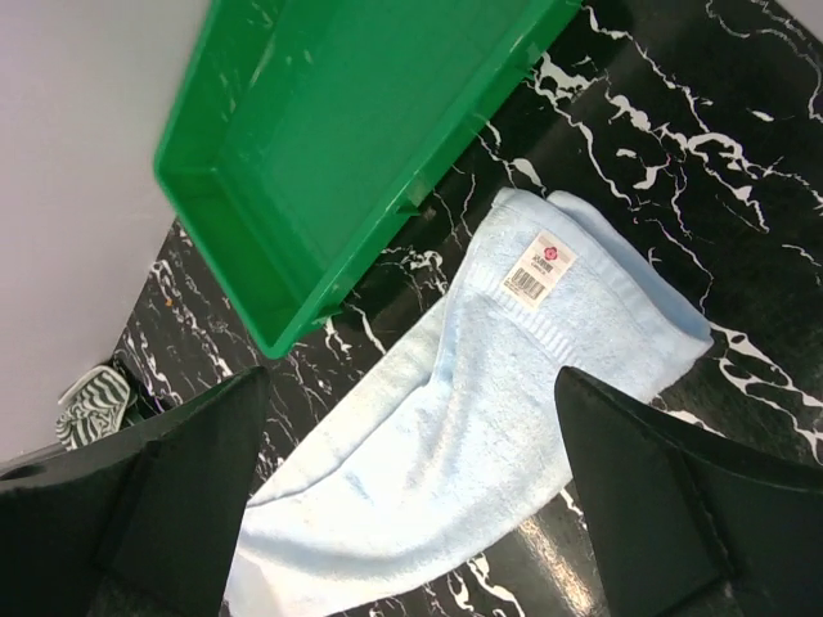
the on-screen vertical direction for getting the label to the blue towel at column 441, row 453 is down
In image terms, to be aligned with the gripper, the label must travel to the left.
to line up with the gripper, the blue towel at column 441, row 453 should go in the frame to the left.
